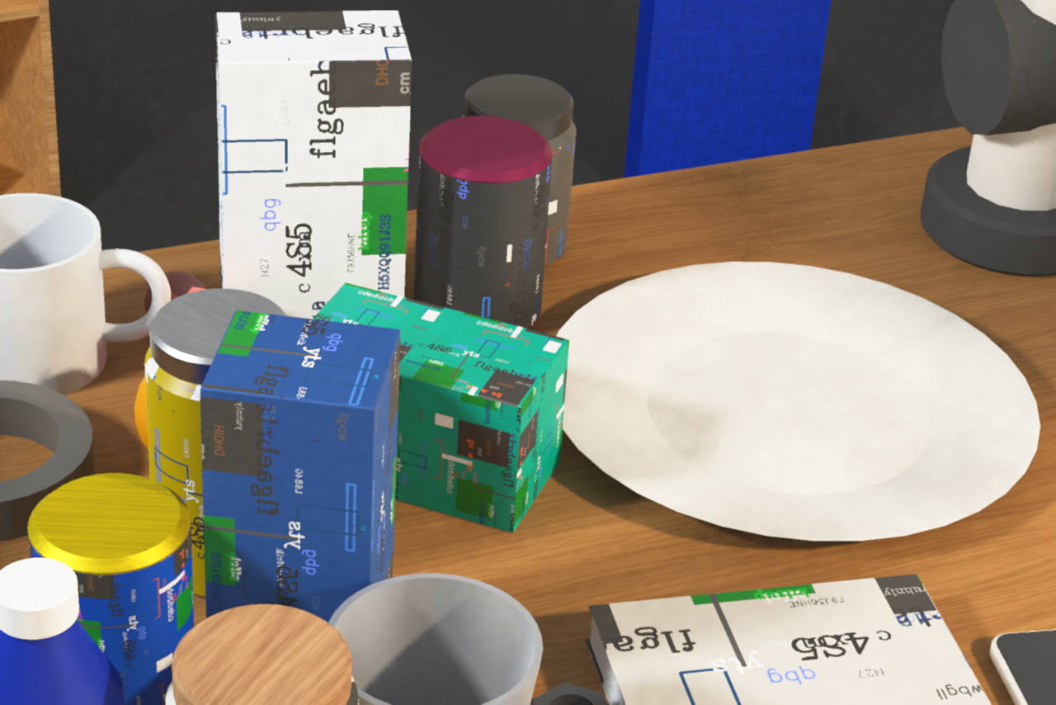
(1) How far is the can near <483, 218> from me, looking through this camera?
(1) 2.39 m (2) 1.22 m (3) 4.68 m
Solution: 2
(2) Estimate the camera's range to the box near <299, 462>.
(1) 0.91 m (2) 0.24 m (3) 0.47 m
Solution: 1
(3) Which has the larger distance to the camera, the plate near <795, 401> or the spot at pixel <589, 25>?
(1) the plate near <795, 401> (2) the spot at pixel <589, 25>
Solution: 2
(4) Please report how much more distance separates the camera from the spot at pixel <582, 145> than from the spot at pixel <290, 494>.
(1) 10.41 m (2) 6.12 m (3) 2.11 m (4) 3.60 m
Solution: 3
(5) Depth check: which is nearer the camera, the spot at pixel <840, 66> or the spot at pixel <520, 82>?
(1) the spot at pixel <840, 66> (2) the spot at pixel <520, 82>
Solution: 2
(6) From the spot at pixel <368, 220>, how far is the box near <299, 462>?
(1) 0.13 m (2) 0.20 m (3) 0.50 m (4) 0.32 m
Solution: 4
